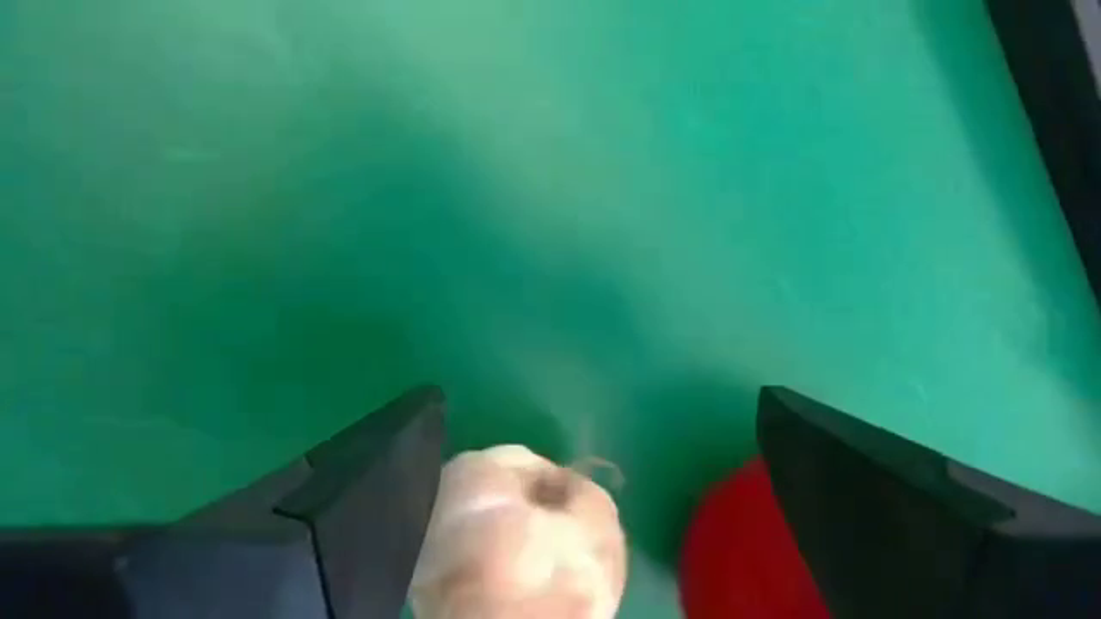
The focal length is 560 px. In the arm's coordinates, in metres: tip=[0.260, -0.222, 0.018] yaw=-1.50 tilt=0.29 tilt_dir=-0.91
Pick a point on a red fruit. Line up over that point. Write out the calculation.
Red fruit: at (747, 582)
Where the gripper would land: (571, 371)
Offset right in the picture ≈ 0.032 m
Offset up in the picture ≈ -0.042 m
Picture right, in the arm's axes = (cos(yaw), sin(yaw)) = (cos(-1.50), sin(-1.50)) = (0.071, -0.997)
Picture up, in the arm's axes = (-sin(yaw), cos(yaw)) = (0.997, 0.071)
Move = offset right × picture right + offset up × picture up = 0.032 × (0.071, -0.997) + (-0.042) × (0.997, 0.071) = (-0.040, -0.035) m
Target = tip + move = (0.260, -0.222) + (-0.040, -0.035) = (0.220, -0.257) m
Distance to move = √((-0.040)² + (-0.035)²) = 0.053 m
Already lined up (within 0.02 m)? 0.053 ≥ 0.02, so no
